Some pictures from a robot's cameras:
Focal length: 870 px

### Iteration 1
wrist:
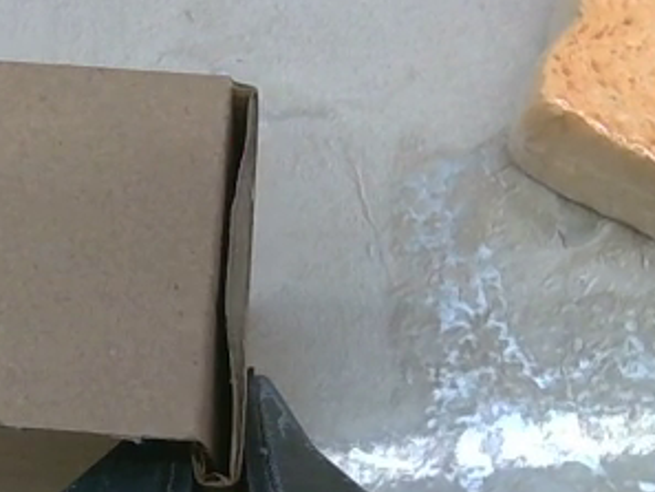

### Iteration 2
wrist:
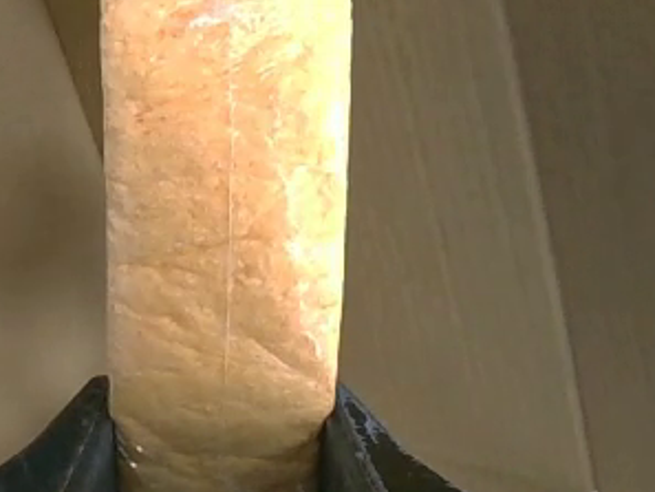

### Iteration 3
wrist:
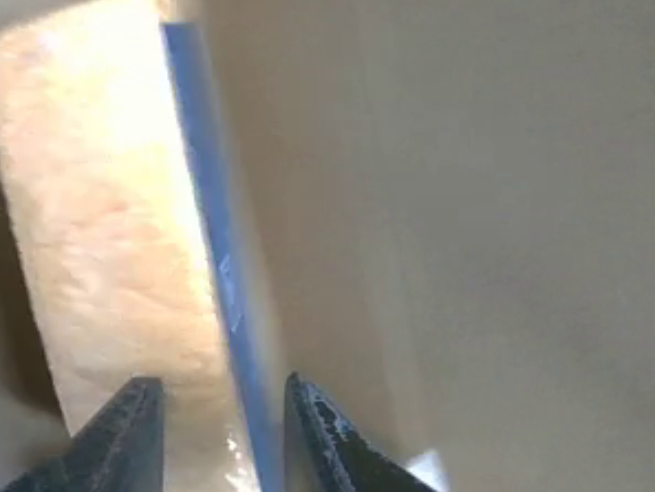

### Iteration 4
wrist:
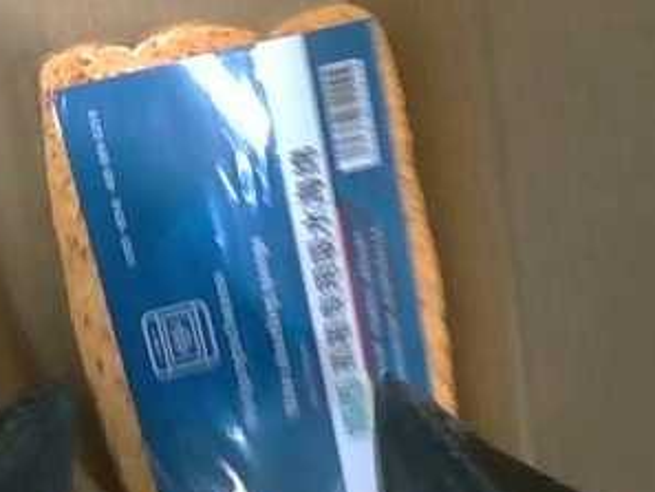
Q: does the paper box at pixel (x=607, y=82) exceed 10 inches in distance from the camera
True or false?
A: false
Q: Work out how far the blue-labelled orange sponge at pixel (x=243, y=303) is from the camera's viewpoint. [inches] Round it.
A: around 7 inches
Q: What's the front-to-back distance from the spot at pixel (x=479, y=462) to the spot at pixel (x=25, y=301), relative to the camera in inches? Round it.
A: around 3 inches
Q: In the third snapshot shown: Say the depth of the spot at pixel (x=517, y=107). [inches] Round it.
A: around 7 inches
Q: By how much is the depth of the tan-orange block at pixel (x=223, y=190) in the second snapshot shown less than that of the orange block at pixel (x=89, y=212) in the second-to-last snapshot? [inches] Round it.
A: 1 inch
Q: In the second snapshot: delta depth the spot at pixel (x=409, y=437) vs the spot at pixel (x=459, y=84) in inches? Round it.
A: around 2 inches
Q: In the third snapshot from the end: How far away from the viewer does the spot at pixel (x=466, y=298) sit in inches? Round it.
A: around 7 inches
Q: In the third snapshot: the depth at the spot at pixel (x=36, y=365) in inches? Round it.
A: around 8 inches
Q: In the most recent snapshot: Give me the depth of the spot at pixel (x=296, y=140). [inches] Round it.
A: around 6 inches
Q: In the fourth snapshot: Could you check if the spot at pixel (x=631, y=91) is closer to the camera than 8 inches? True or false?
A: true
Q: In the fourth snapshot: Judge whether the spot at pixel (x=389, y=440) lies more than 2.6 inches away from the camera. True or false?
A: true
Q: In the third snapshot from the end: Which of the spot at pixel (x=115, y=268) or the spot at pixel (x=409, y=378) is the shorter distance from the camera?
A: the spot at pixel (x=115, y=268)
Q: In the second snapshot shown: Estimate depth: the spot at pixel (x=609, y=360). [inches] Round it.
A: around 6 inches
